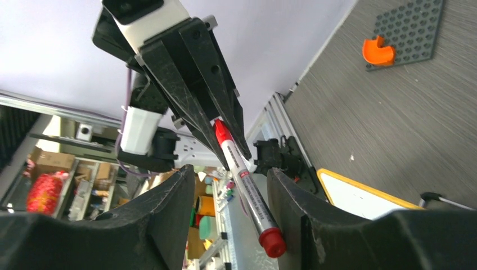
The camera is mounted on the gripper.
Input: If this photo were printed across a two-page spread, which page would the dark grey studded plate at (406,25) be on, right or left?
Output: right
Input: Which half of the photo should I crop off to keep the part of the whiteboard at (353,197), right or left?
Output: left
